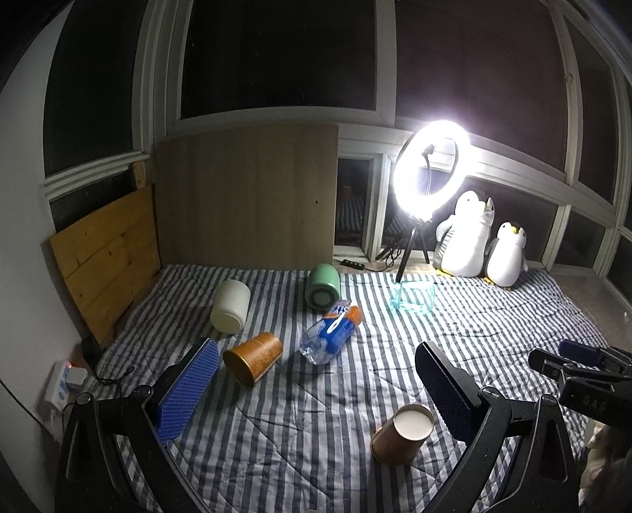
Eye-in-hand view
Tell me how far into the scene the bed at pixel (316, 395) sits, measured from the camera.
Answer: 35.4 centimeters
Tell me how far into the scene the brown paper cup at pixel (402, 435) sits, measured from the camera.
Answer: 21.9 centimeters
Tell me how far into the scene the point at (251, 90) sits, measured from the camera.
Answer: 54.0 centimeters
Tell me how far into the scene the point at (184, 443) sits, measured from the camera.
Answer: 24.8 centimeters
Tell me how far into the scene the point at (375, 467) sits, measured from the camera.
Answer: 24.3 centimeters
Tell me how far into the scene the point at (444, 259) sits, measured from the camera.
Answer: 70.2 centimeters
